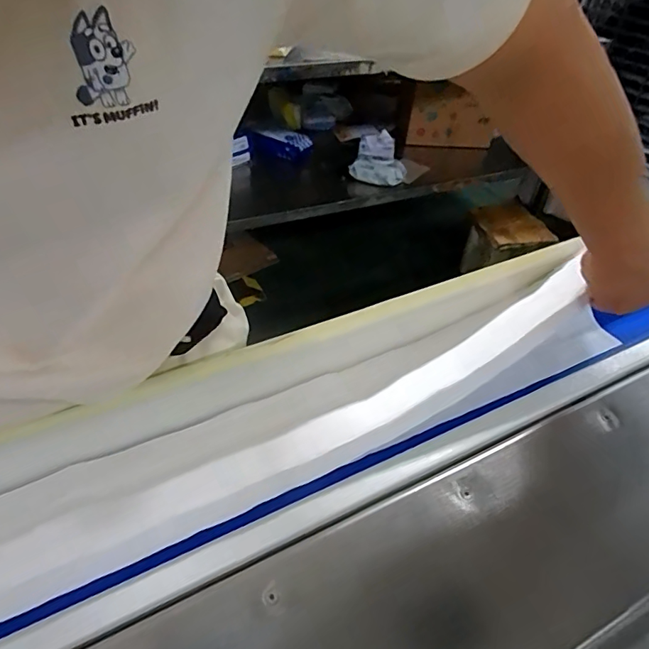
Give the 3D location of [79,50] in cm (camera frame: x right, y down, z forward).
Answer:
(-9.0, -10.1, 17.5)

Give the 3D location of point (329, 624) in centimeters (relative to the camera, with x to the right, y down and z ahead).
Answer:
(0.8, 46.3, 73.3)

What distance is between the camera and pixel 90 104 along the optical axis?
0.18 m

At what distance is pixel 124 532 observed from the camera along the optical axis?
41.1 centimetres

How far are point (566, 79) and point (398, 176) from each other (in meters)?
1.33

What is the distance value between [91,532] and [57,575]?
0.123ft

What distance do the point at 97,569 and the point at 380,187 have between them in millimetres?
1465

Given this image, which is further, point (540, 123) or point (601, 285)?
point (601, 285)

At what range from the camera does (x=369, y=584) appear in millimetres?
764

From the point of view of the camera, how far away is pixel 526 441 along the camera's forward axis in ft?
2.27

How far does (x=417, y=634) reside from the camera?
0.70 metres

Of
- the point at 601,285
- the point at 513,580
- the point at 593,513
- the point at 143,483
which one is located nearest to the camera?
the point at 143,483

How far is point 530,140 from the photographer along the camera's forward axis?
38.9 centimetres

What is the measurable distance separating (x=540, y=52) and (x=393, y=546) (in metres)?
0.72

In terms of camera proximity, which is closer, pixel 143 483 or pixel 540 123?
pixel 540 123

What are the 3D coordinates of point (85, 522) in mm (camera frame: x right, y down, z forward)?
(-202, 168, 403)

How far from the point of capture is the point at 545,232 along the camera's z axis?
1818 millimetres

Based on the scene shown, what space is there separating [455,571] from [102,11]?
0.81 m

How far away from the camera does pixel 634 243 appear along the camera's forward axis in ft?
1.41

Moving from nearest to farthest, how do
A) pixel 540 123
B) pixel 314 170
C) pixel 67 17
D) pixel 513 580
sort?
pixel 67 17
pixel 540 123
pixel 513 580
pixel 314 170

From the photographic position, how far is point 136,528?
0.41 meters

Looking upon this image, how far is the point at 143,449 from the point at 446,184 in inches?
66.06

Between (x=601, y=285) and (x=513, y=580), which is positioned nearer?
(x=601, y=285)
